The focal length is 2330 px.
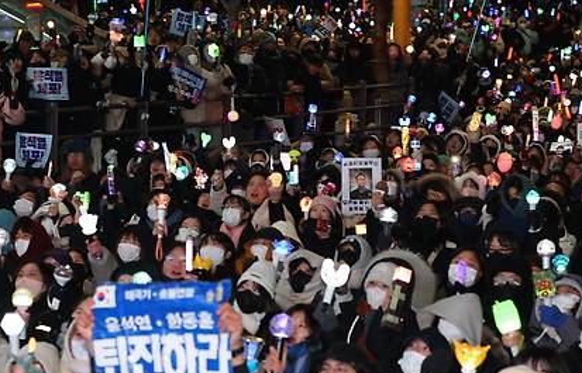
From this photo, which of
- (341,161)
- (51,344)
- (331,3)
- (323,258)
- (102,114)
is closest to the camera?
(51,344)

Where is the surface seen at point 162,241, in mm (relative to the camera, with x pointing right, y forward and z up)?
(-786, 14265, -337)

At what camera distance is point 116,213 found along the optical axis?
16.6 meters

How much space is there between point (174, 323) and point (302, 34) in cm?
2254

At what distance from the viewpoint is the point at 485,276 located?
13.2 meters

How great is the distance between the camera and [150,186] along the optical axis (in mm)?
17497

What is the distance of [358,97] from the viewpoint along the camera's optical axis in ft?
89.8

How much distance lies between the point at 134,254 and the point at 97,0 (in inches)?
1046

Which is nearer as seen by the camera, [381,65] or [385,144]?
[385,144]

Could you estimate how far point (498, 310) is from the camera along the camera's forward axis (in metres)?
10.5

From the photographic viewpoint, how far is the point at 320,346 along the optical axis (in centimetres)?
1047

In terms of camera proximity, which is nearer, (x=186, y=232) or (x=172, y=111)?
(x=186, y=232)

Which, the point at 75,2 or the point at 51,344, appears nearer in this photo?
the point at 51,344

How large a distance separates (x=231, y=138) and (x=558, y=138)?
424 cm

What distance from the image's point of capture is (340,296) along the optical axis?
42.5 ft

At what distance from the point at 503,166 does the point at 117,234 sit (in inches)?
218

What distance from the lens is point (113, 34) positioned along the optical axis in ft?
71.1

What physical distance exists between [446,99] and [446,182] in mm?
9296

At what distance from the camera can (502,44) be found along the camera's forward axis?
1401 inches

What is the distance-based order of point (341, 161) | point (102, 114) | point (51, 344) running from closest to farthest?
point (51, 344)
point (341, 161)
point (102, 114)

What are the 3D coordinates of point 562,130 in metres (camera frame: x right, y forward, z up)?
(2.90, 24.88, 0.60)

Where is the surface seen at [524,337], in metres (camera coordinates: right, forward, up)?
(1.18, 11.73, -0.76)

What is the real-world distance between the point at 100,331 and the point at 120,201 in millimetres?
8869
